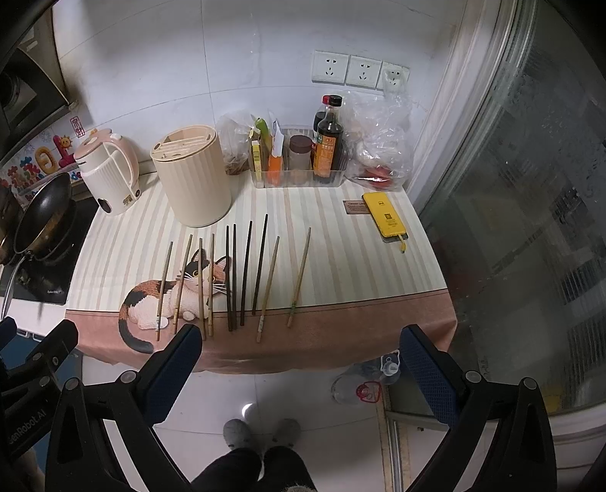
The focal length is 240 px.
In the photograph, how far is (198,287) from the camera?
433 millimetres

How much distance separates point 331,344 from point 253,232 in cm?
29.2

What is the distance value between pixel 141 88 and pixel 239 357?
67.5 centimetres

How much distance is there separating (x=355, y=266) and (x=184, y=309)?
36.4 cm

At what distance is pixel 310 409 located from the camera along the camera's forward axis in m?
0.953

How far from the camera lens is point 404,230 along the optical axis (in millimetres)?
556

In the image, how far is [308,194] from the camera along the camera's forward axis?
603mm

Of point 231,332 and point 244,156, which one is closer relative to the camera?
point 231,332

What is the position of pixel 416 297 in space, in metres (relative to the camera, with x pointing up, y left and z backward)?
(-0.112, -0.254, -0.474)

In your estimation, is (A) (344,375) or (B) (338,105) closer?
(B) (338,105)

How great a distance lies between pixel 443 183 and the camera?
60.4cm

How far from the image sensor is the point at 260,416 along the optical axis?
0.909 m

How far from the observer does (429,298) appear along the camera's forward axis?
474mm

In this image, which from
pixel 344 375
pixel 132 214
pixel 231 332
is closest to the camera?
pixel 231 332

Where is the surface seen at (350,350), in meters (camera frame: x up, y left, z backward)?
(-0.204, -0.093, -0.425)

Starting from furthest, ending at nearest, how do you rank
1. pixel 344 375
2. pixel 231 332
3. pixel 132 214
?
1. pixel 344 375
2. pixel 132 214
3. pixel 231 332

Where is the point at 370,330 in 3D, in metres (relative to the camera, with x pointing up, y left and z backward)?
(-0.164, -0.131, -0.426)

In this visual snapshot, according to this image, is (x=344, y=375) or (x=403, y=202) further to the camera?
(x=344, y=375)

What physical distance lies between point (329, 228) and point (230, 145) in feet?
1.173

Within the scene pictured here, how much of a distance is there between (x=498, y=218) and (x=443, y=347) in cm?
35.9

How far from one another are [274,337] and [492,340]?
54.1 centimetres

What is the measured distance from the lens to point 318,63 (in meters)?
0.444

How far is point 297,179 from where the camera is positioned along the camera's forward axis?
59.3 centimetres
